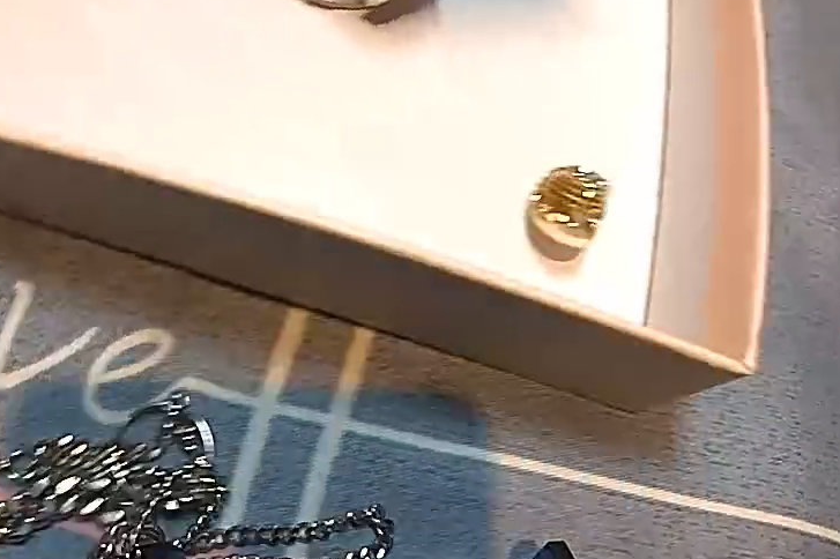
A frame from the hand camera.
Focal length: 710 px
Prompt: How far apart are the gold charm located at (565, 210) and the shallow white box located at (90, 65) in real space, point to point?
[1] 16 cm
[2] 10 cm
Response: 2

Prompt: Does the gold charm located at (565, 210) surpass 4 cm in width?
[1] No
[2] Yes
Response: 1

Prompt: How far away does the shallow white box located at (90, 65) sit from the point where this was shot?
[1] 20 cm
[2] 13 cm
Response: 2

